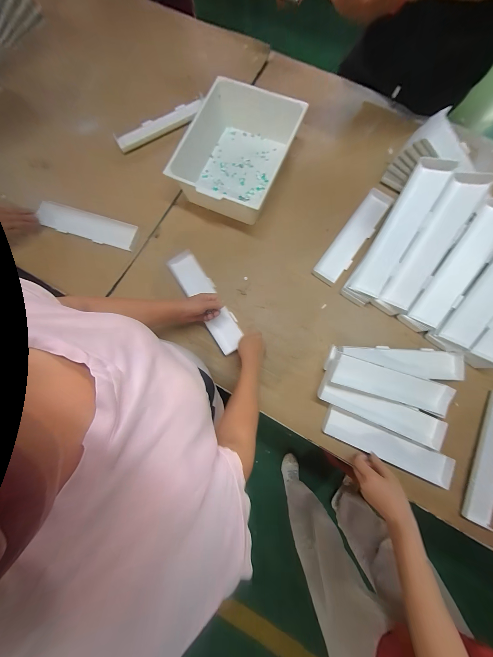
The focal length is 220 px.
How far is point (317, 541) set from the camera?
2.533 ft

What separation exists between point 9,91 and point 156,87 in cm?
56.7

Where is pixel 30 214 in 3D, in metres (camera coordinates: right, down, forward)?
(-0.651, -0.344, 0.675)

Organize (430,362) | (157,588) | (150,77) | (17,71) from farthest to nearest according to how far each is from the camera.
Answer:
(150,77) → (17,71) → (430,362) → (157,588)

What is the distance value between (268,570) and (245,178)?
5.904 ft

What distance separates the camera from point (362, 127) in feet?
2.47

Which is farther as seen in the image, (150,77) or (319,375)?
(150,77)

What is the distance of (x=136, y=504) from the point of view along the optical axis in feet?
0.55

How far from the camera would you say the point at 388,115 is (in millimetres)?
734

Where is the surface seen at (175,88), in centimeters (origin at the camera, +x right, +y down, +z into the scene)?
(-31.9, -108.4, 100.9)

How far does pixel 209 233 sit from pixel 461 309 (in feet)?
2.35

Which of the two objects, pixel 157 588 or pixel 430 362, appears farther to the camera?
pixel 430 362

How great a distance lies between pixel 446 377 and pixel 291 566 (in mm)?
1235

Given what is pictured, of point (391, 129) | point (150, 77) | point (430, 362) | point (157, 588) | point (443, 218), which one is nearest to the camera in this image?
point (157, 588)

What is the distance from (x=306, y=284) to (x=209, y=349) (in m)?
0.34

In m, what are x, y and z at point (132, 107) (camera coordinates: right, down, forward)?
(-0.596, -1.160, 1.169)

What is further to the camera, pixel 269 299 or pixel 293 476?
pixel 293 476

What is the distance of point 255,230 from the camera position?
0.68 metres

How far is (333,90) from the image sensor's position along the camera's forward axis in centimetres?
78.9

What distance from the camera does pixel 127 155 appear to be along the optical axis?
30.22 inches

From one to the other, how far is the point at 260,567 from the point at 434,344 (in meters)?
1.41

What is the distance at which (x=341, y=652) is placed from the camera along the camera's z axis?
534 mm

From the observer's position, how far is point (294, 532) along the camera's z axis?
0.87 metres
